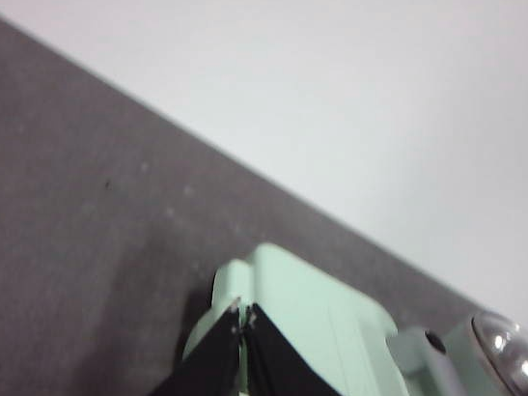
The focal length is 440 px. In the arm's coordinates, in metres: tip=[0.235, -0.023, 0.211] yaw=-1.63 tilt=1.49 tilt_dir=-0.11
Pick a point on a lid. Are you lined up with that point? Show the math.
Lid: at (527, 353)
Going straight down, the gripper lands: below the picture
Gap right in the picture ~ 0.343 m
Gap up in the picture ~ 0.219 m
Picture right, in the arm's axes = (cos(yaw), sin(yaw)) = (cos(-1.63), sin(-1.63)) = (-0.059, -0.998)
Picture up, in the arm's axes = (-sin(yaw), cos(yaw)) = (0.998, -0.059)
Move = gap right * picture right + gap up * picture up = 0.343 * (-0.059, -0.998) + 0.219 * (0.998, -0.059) = (0.198, -0.355) m
New position = tip + move = (0.235, -0.023) + (0.198, -0.355) = (0.433, -0.378) m
Distance to move = sqrt(0.198**2 + (-0.355)**2) = 0.406 m
Lined up (within 0.02 m)? 0.406 >= 0.02, so no
